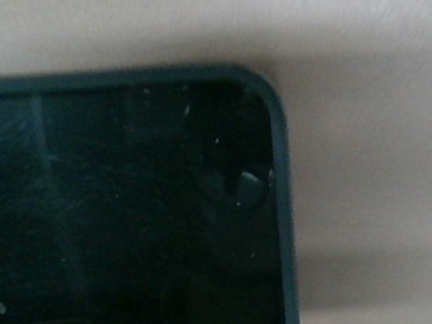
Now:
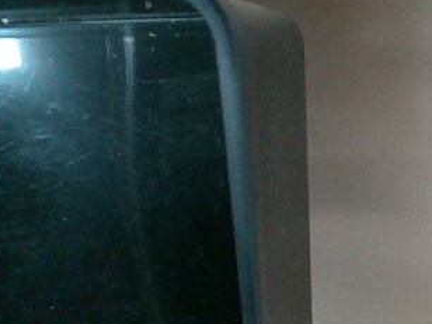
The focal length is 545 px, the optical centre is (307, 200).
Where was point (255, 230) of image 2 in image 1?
moved
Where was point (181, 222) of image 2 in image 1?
moved
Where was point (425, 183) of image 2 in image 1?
out of view
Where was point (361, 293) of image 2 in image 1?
out of view
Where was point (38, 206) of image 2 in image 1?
moved
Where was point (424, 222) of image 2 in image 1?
out of view
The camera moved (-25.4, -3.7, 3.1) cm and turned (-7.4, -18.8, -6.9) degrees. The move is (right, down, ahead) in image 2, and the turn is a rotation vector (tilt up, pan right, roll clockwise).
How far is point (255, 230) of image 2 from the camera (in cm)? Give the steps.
Same point in image 1: it moved, so can't triangulate
Depth ≈ 11.9 cm
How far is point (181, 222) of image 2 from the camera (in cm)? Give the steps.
Same point in image 1: it moved, so can't triangulate
Depth ≈ 21.6 cm
